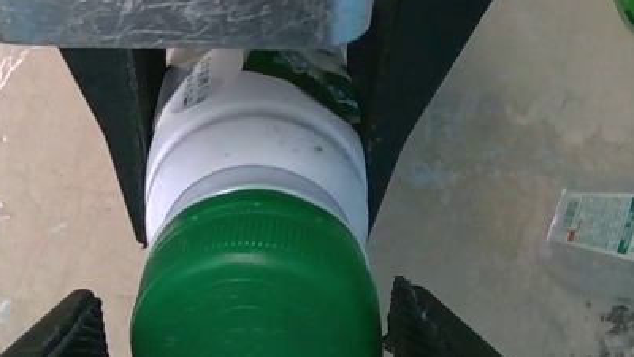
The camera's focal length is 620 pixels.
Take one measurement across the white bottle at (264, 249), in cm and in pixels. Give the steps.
Physical size: about 3.5 cm
Opposite edges: (149, 249), (363, 249)
Size in the image = 363 - 149 = 214 px
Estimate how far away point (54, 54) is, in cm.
27.6
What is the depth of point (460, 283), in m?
0.311
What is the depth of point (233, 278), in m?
0.090
